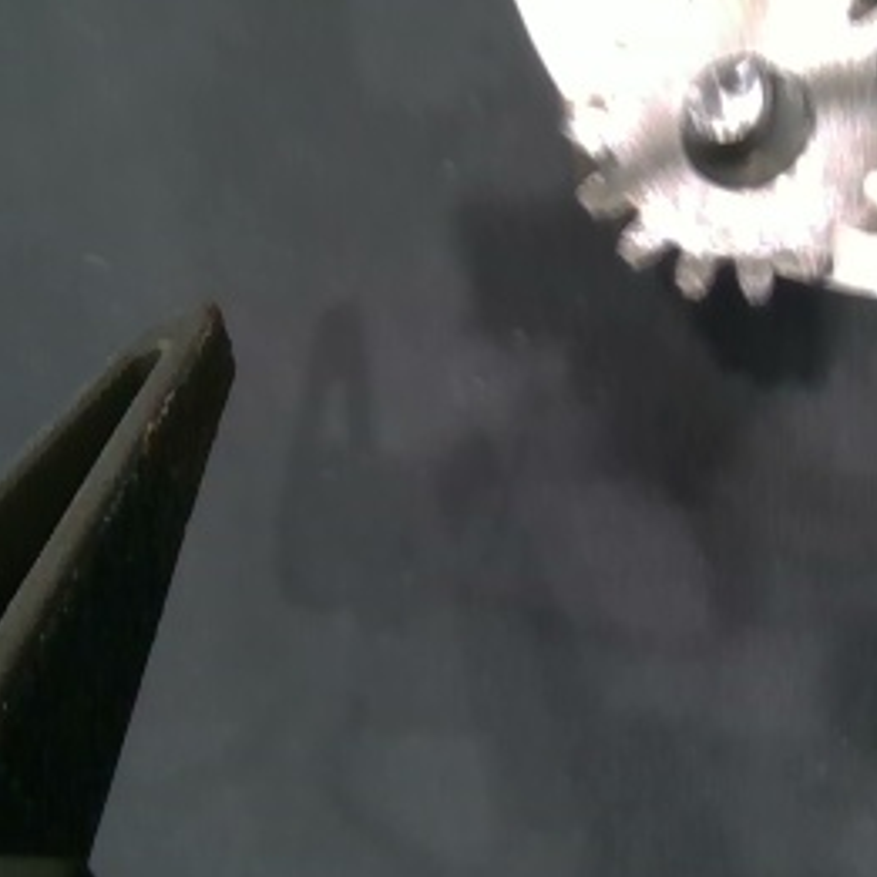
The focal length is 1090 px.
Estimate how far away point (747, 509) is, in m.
0.189
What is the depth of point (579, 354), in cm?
18.4
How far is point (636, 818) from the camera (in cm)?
19.9
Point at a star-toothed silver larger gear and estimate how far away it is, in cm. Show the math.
Location: (730, 136)
Edge pixels: (658, 23), (854, 227)
Apparent size = √((854 − 658)² + (227 − 23)²) = 283 px
Real size ≈ 3.4 cm
Distance from the camera = focal length × real size / apparent size = 1090 × 3.4 / 283 = 13.1 cm
